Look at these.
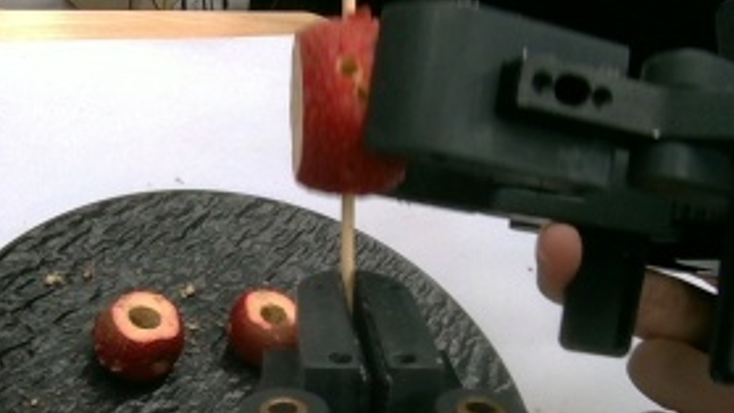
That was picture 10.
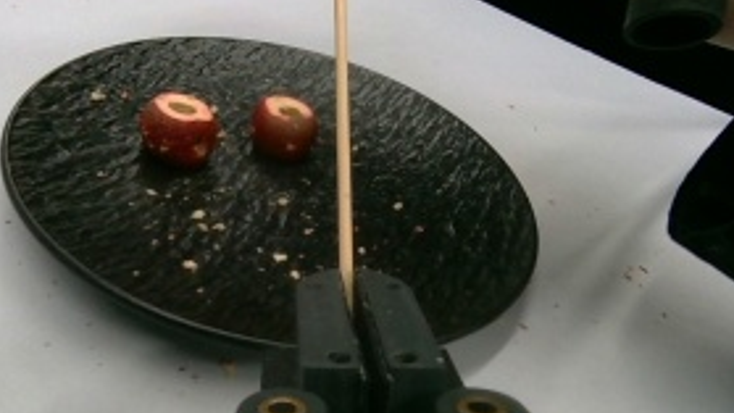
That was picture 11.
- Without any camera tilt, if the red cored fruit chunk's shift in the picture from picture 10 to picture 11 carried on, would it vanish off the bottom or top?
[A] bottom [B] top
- B
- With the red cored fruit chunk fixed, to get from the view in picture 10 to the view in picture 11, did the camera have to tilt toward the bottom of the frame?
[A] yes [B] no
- A
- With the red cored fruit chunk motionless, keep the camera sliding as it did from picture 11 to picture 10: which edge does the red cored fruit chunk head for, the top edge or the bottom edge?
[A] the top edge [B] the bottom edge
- B
